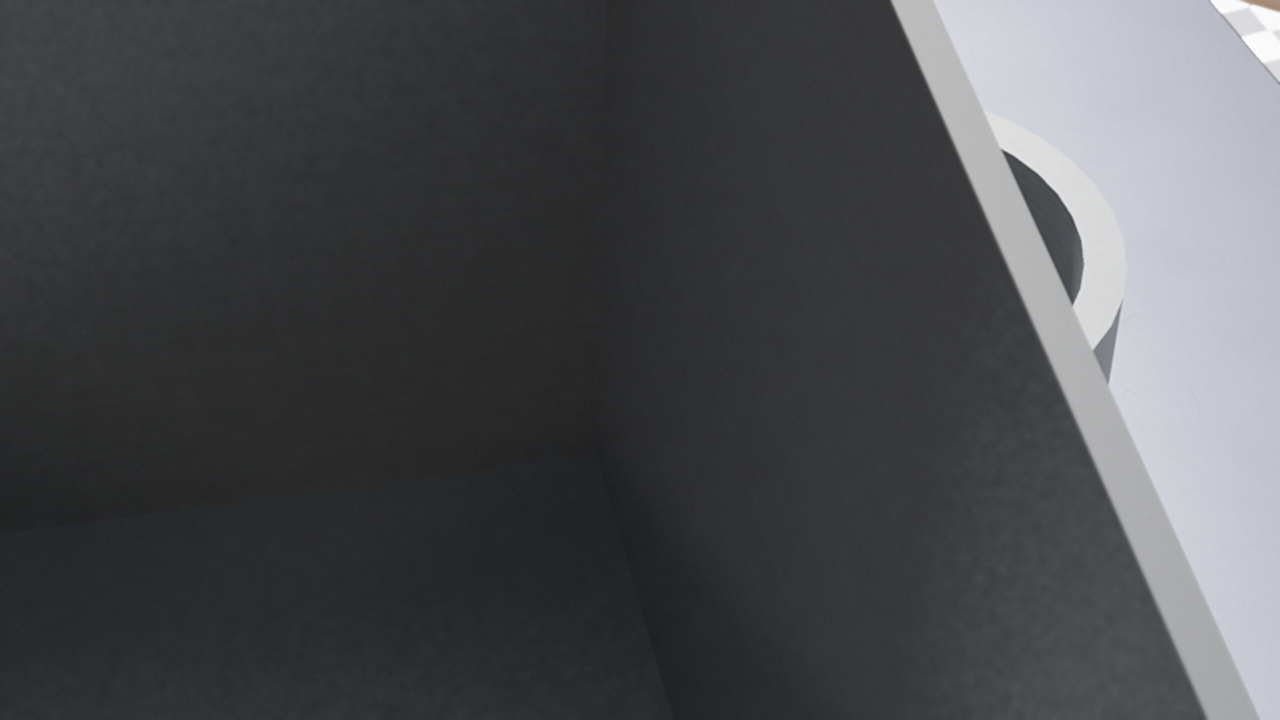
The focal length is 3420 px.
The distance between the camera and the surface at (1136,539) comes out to 32.7 centimeters.
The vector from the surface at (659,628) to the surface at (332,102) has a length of 10.8 centimeters.
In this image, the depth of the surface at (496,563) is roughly 62.0 centimeters.
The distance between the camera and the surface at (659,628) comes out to 59.6 centimeters.
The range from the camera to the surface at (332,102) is 57.1 centimeters.
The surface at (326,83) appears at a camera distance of 56.8 centimeters.
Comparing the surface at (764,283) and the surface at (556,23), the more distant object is the surface at (556,23).
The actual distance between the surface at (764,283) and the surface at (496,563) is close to 15.9 centimeters.
